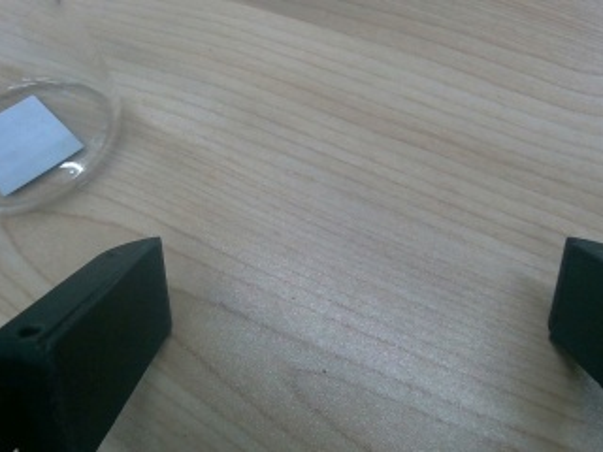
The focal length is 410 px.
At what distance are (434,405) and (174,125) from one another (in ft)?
0.346

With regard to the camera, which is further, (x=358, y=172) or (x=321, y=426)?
(x=358, y=172)

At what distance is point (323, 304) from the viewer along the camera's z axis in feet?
0.326

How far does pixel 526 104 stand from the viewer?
126mm

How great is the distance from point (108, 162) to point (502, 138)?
0.383 feet

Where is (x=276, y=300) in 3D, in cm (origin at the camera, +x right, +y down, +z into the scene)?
(-0.6, 1.8, 10.0)

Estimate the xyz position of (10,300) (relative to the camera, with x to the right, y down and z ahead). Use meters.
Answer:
(-0.071, 0.018, 0.104)

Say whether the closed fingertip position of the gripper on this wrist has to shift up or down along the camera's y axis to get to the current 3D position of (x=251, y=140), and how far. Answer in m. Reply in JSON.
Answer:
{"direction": "up", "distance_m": 0.032}

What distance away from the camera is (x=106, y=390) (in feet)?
0.217

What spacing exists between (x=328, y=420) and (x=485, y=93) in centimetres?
10.8

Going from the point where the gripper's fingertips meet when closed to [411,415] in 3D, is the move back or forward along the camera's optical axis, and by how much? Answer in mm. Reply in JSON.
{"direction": "back", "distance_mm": 25}

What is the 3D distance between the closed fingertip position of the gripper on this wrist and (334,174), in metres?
0.022

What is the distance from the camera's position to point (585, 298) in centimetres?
7.2

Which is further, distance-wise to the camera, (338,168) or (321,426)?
(338,168)

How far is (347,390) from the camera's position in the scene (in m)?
0.090

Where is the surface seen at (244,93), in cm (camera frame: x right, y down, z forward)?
(-1.8, -4.3, 13.2)

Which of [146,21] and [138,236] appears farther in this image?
[146,21]

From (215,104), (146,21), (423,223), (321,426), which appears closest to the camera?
(321,426)

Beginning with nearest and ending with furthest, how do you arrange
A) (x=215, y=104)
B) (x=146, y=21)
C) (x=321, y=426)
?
(x=321, y=426) < (x=215, y=104) < (x=146, y=21)

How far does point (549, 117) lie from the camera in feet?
0.403

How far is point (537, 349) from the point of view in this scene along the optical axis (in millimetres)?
92

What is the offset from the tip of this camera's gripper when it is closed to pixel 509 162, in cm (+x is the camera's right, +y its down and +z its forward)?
(4.6, -2.5, 0.4)

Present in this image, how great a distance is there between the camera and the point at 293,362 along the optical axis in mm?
93

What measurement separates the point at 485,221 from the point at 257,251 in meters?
0.061

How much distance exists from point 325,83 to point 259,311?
0.252 ft

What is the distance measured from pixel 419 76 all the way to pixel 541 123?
41 millimetres

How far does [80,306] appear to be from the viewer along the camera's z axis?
0.205 feet
